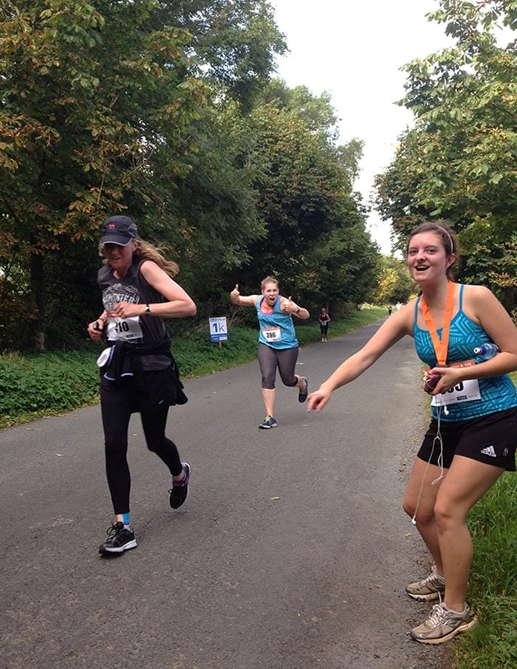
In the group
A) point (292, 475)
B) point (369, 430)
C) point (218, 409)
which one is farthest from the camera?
point (218, 409)

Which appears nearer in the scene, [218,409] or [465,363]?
[465,363]

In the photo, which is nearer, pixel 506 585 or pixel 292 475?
pixel 506 585

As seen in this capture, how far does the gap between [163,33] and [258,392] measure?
703 centimetres

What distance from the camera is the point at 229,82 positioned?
63.1ft

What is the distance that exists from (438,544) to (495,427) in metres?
0.76

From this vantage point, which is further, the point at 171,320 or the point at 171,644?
the point at 171,320

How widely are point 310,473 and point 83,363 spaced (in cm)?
692

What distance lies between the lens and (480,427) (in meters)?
2.65

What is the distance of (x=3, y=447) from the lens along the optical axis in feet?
22.2

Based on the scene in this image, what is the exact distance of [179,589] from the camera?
3221 millimetres

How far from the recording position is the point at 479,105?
8047 mm

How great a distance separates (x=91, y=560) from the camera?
11.9 ft

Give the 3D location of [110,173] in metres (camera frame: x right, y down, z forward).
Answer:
(-2.73, -2.98, 10.50)

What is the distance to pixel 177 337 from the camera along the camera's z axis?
17516 mm

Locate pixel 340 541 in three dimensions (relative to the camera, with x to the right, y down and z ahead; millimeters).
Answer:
(557, 1415, 3885)

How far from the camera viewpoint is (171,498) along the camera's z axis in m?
4.42

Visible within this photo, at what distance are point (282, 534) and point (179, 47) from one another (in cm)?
1049

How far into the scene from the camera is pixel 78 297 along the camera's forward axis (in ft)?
47.6

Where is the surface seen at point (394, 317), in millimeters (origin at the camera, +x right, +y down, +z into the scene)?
(706, -90, 2965)

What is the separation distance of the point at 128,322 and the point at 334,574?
2.02 metres

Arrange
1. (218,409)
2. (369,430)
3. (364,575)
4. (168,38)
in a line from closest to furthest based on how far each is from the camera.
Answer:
(364,575) < (369,430) < (218,409) < (168,38)

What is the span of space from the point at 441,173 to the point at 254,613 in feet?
25.4
